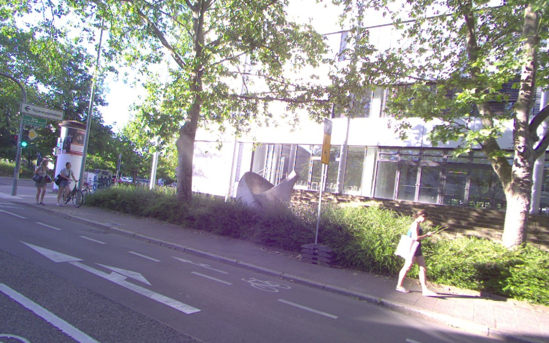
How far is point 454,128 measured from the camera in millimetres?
8218

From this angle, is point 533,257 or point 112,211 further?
point 112,211

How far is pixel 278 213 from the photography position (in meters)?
9.83

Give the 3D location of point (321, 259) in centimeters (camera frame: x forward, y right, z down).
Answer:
(822, 115, 207)

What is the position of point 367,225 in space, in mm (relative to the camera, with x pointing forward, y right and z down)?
(8690, 2370, 1341)

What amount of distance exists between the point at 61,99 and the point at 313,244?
124ft

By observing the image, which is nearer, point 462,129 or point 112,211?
point 462,129

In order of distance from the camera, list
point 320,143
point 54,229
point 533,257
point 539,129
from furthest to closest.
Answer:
point 320,143
point 54,229
point 539,129
point 533,257

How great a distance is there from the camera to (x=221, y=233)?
10562 mm

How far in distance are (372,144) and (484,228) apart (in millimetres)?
9312

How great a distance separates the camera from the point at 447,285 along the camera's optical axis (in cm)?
725

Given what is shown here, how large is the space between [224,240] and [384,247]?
15.3 ft

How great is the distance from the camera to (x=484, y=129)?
7255mm

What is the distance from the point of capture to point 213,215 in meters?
10.7

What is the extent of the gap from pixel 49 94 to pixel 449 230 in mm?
39150

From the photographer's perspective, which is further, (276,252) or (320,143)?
(320,143)

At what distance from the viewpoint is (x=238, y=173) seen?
2665 cm

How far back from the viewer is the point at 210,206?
36.1 ft

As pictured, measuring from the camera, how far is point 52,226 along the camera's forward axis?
9.35 metres

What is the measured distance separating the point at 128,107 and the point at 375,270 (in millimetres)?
14336

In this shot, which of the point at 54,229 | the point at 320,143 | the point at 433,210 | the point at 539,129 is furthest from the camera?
the point at 320,143

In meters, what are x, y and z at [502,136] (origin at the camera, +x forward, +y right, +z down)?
(7.36, 4.80, -0.70)

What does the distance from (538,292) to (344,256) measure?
380 centimetres
